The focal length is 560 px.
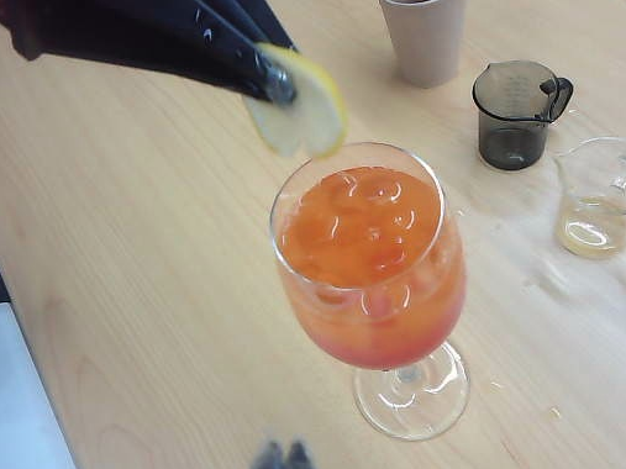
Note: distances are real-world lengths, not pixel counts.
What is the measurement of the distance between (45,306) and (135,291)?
0.079m

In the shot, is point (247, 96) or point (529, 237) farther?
point (529, 237)

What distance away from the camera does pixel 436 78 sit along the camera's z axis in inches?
19.27

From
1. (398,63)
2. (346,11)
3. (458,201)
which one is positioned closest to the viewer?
(458,201)

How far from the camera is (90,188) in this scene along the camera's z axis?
0.534 m

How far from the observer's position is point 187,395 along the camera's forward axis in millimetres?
402

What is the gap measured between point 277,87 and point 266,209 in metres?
0.298

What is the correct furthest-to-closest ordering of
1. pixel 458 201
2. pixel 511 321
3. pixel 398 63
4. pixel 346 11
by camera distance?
1. pixel 346 11
2. pixel 398 63
3. pixel 458 201
4. pixel 511 321

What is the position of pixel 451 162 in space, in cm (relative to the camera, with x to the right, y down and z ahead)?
(11.2, -5.9, 45.1)

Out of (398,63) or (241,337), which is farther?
(398,63)

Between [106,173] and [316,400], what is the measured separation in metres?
0.306

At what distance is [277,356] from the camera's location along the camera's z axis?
0.400m

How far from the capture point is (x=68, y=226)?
0.515m

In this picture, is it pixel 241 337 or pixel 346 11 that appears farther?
pixel 346 11

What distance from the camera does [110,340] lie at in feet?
1.449

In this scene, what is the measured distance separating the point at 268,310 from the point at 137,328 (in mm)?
105

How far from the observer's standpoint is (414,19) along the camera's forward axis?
0.430 meters

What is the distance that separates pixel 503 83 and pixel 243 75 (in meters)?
0.297

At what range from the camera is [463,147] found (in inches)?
17.96

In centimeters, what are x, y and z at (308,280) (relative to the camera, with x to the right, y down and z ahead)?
(-0.2, 1.6, 19.7)

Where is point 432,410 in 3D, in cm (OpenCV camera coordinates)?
(7.6, 11.1, 35.3)

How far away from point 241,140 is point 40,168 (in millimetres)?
207

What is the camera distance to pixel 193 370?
410 millimetres
